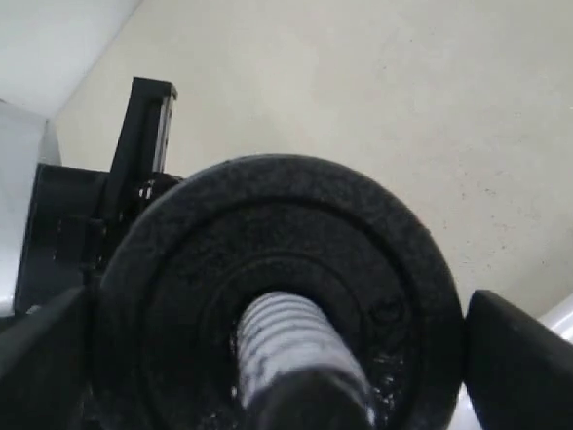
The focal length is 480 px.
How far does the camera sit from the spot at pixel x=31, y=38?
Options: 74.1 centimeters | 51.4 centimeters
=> 74.1 centimeters
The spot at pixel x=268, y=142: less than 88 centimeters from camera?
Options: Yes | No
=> Yes
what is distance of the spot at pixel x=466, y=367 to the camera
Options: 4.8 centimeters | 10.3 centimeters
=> 10.3 centimeters
